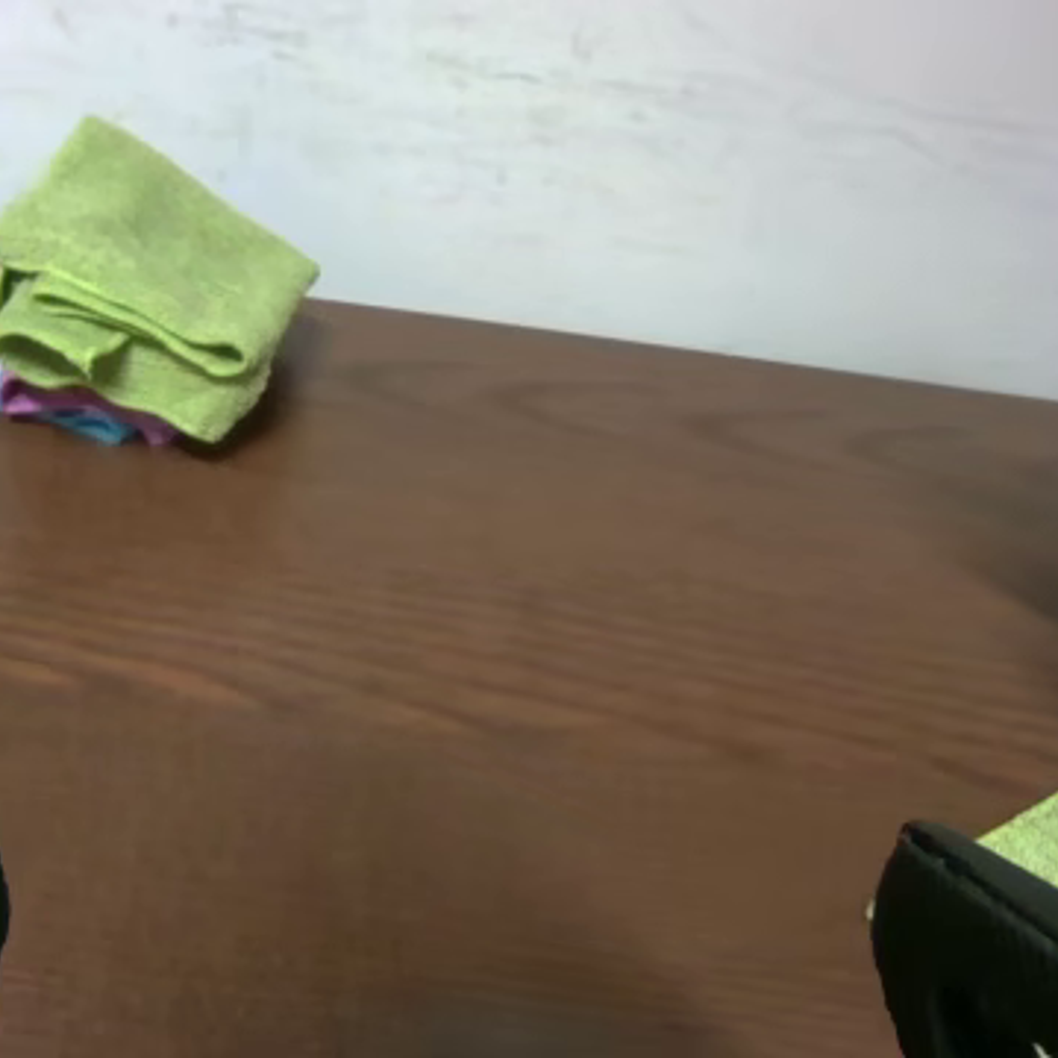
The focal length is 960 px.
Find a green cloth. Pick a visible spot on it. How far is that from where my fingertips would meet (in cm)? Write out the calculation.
Where the fingertips would meet: at (423, 867), depth ≈ 9.5 cm
Green cloth: at (148, 292), depth ≈ 40.6 cm
Forward = object depth - fingertip depth = 40.6 - 9.5 = 31.1 cm
Right of the fingertips ≈ -12.0 cm
Down from the fingertips ≈ -13.5 cm
Total distance = sqrt(forward^2 + right^2 + down^2) = sqrt(31.1^2 + (-12.0)^2 + (-13.5)^2) = 36.0 cm
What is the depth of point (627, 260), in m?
0.607
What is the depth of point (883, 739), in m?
0.350
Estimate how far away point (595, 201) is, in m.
0.588
